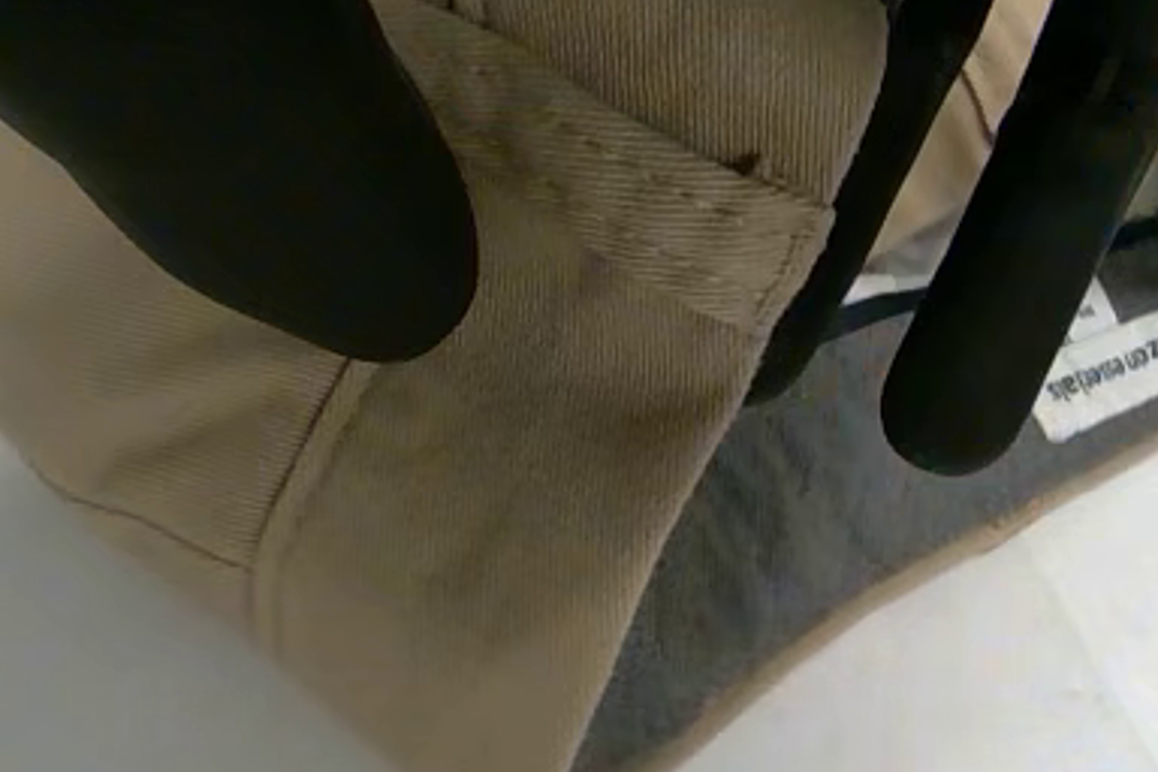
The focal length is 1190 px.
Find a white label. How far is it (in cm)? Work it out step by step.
Pixel: (1129, 366)
Endpoints: (1110, 329), (1144, 403)
Size in the image = √((1144 − 1110)² + (403 − 329)²) = 81 px
Physical size ≈ 1.7 cm
Distance from the camera = focal length × physical size ÷ size in the image = 1190 × 1.7 ÷ 81 = 25.0 cm
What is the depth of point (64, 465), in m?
0.134
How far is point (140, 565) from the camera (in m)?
0.139
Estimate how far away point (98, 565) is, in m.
0.137
